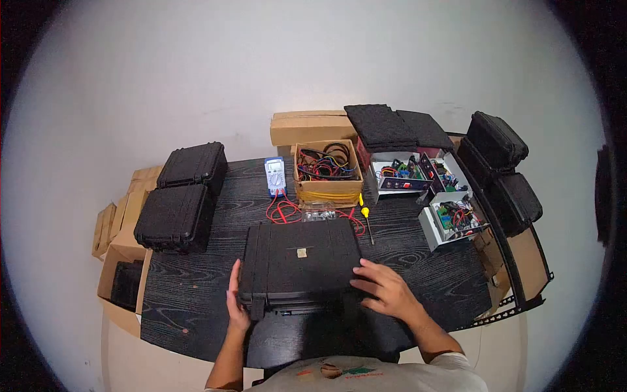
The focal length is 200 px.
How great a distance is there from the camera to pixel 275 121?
102.5 cm

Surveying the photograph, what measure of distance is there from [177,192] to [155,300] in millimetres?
379

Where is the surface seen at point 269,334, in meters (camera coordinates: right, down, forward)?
(-0.089, 0.347, 0.408)

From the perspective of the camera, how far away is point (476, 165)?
1.836 ft

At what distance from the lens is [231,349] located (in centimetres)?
32.2

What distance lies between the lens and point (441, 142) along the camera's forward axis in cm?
65.1

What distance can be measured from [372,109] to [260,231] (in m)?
0.61

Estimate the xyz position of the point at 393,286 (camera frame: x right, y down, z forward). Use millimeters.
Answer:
(168, 174, 326)

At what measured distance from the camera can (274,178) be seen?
0.68 m

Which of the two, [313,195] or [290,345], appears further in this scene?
[313,195]

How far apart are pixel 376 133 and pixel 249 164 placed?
0.55 metres

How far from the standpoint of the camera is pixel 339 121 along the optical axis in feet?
3.34

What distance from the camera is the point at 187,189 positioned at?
593 millimetres

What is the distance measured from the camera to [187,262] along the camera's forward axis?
0.52m

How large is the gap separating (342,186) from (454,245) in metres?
0.47

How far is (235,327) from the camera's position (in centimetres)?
33.6

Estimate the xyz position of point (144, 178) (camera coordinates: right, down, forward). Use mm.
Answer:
(-1243, -133, 1178)

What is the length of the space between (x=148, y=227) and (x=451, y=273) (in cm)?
98.2

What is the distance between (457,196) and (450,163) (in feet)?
0.60
